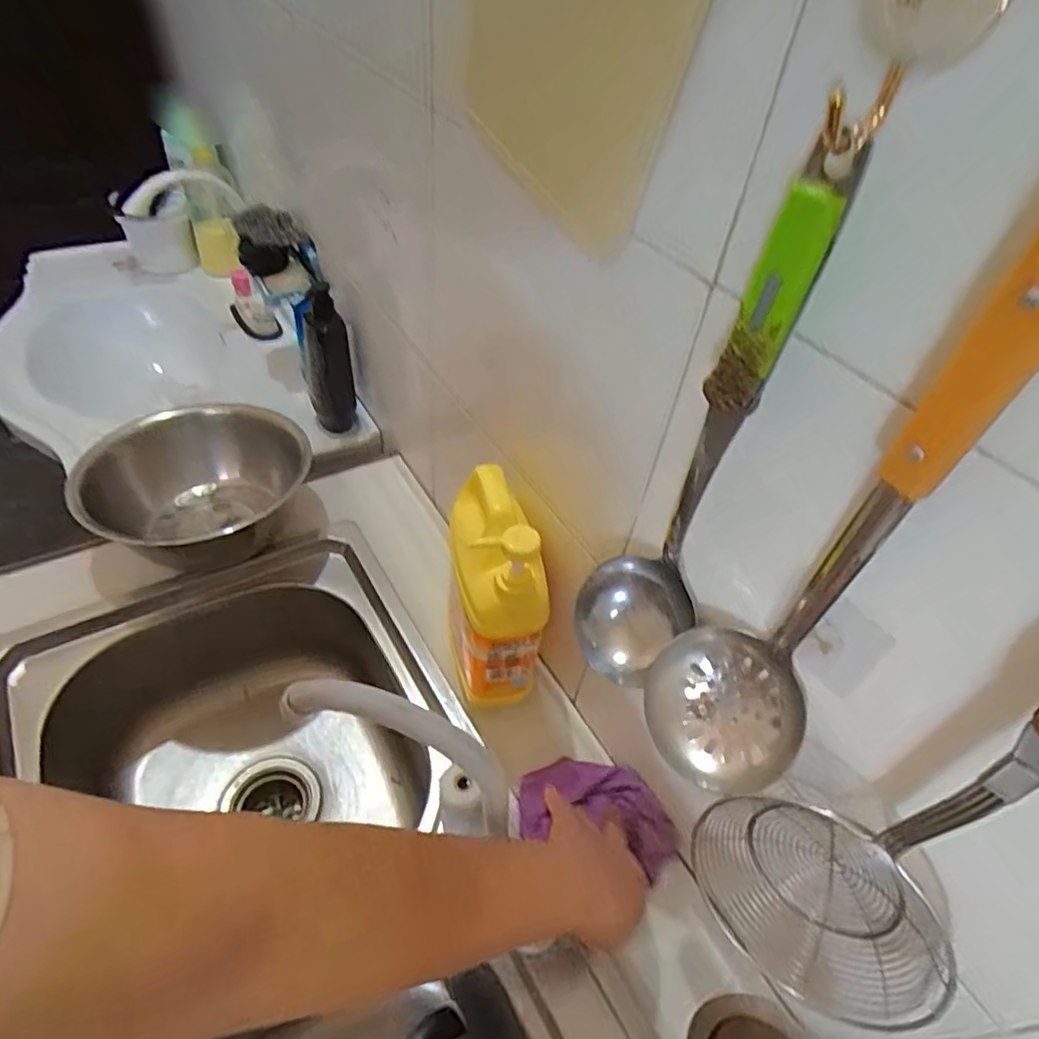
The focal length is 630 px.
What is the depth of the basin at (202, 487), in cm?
74.8
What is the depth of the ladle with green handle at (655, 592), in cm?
34.3
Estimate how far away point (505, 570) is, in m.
0.52
